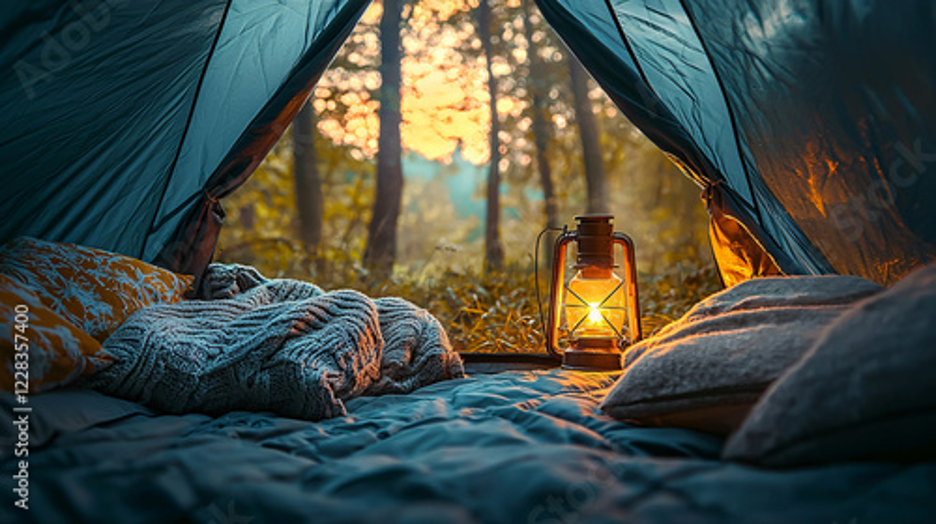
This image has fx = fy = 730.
Can you estimate how long the lantern is, in m? A rough figure will do.
Answer:
0.3
distance from camera to the lantern, in m? A rough figure will do.
Answer:
1.3
For the lantern, is its width over 0.35 m? (yes/no)
Answer:
no
Need depth of the lantern base from the camera. I need it in m. A rough figure will do.
Answer:
1.3
Please estimate the real-world length of the lantern base, taking its longest visible dimension. I need it in m. A rough figure will do.
Answer:
0.1
